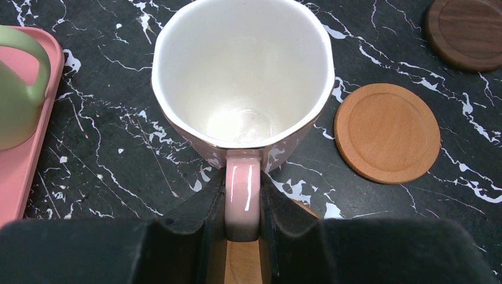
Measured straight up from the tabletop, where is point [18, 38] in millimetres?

81 mm.

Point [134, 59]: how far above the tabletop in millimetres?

0 mm.

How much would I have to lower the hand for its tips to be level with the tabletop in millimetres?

65 mm.

